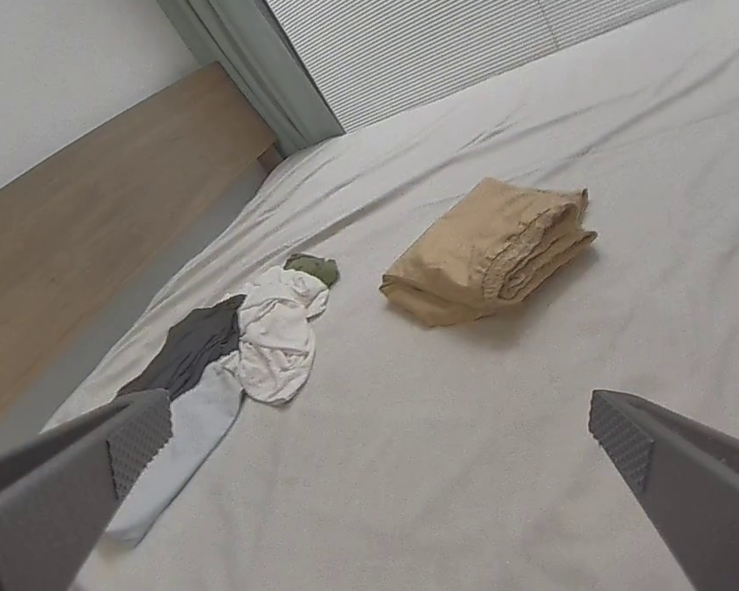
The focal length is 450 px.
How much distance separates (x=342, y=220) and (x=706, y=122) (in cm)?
69.6

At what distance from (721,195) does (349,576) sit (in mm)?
560

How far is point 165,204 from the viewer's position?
1273 millimetres

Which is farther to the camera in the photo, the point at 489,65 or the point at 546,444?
the point at 489,65

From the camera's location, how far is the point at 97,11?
1.17 meters

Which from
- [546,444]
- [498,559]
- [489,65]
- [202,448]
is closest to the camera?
[498,559]

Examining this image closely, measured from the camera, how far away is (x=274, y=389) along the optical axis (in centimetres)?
65.6

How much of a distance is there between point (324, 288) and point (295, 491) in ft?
1.21

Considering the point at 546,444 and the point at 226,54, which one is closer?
the point at 546,444

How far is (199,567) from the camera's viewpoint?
47.8cm

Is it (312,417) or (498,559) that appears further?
(312,417)

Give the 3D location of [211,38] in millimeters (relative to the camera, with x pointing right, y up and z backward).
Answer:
(-586, 894, -1401)

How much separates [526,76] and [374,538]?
1.10 metres

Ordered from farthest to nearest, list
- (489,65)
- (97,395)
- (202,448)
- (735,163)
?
(489,65) > (97,395) > (202,448) > (735,163)

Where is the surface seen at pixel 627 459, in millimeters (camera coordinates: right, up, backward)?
(53, -37, -88)

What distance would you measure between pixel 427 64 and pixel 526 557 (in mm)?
1439

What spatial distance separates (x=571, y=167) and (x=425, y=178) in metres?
0.33

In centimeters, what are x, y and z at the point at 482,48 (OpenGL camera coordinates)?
(37.0, 77.9, -128.4)

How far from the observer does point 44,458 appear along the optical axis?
6.4cm

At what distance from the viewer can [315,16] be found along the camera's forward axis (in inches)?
55.07

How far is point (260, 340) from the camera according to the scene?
703 millimetres

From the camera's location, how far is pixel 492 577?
0.33 metres

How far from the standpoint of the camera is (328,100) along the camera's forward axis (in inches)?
63.42
